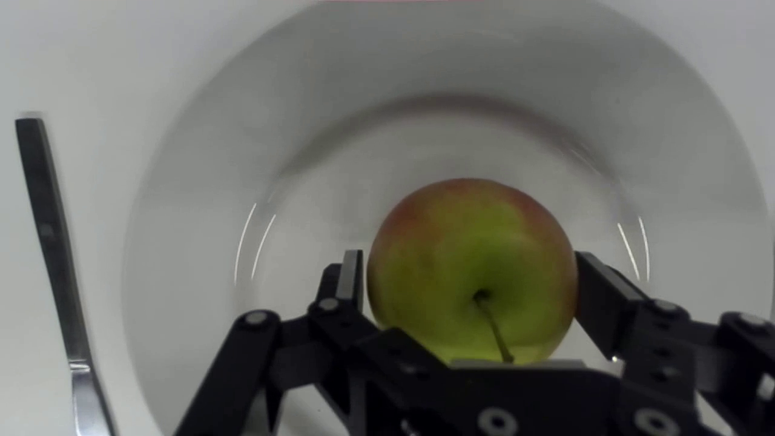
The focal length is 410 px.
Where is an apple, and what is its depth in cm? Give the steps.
Position in the image: (469, 261)
Endpoints: (367, 269), (576, 272)
Span in the image = √((576 - 367)² + (272 - 269)²) = 209 px
True span ≈ 6.8 cm
Depth = focal length × true span / span in the image = 410 × 6.8 / 209 = 13.3 cm
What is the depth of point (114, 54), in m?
0.171
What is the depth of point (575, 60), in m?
0.160
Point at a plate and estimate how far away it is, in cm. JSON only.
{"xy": [182, 242], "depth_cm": 16.6}
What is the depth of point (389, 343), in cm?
9.4
